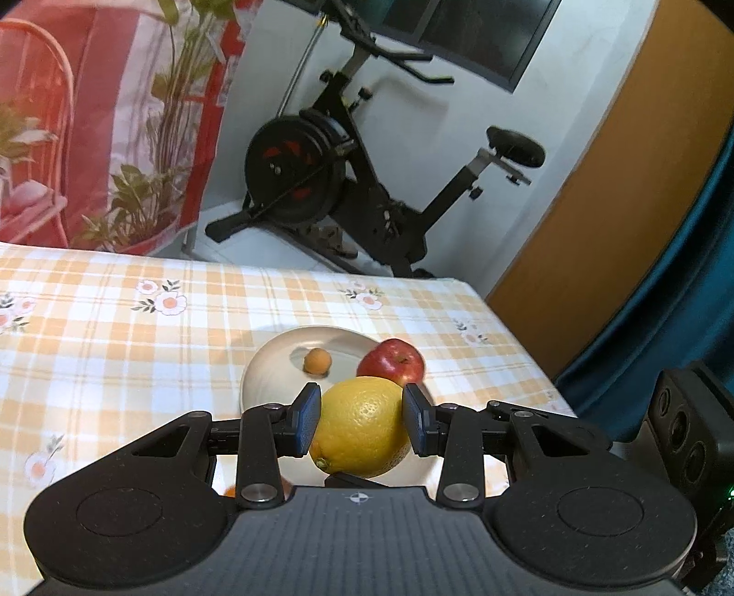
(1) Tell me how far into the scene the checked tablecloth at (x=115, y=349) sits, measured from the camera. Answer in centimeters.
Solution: 26.6cm.
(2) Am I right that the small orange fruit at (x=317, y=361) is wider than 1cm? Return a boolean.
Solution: True
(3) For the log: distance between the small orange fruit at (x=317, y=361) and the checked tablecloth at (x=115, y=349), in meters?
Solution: 0.204m.
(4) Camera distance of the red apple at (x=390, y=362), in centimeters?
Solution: 32.1cm.
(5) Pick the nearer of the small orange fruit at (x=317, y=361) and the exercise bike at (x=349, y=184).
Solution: The small orange fruit.
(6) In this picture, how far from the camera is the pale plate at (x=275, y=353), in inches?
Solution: 12.8in.
